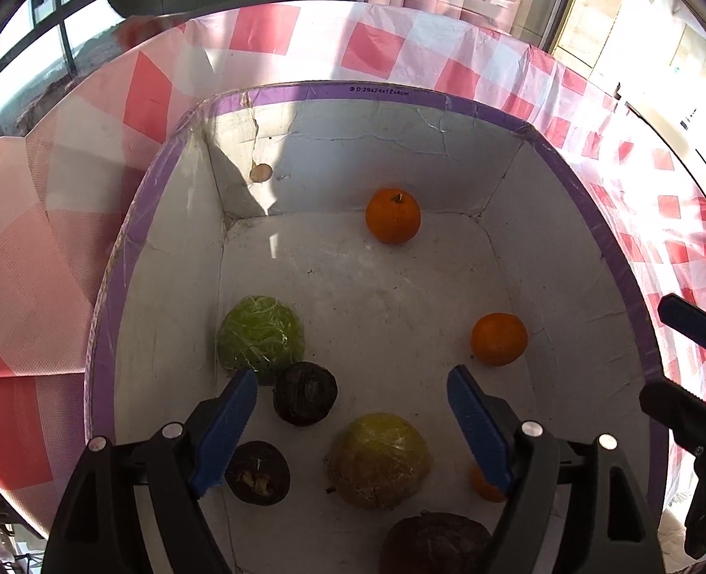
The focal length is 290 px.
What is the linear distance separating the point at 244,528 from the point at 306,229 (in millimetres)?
230

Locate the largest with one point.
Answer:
[430, 553]

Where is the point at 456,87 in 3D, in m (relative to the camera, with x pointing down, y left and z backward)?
(-0.238, -0.122, -0.275)

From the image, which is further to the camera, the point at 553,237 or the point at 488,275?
the point at 488,275

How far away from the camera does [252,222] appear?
0.234 metres

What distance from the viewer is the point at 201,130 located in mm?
145

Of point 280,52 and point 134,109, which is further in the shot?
point 280,52

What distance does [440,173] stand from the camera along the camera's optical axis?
0.224 meters

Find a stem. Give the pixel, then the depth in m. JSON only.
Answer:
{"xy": [399, 198], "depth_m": 0.215}

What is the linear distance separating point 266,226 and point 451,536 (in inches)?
9.84

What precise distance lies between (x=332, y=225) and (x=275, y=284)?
7.0 centimetres

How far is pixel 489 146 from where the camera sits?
195 mm

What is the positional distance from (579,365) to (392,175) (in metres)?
0.202

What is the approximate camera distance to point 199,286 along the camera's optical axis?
16.7 cm

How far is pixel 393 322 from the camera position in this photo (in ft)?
0.688

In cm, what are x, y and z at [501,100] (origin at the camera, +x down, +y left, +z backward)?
(-24.6, -19.3, -29.3)

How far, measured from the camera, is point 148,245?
10.7 centimetres

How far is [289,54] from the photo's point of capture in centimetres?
21.1

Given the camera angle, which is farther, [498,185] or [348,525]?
[498,185]
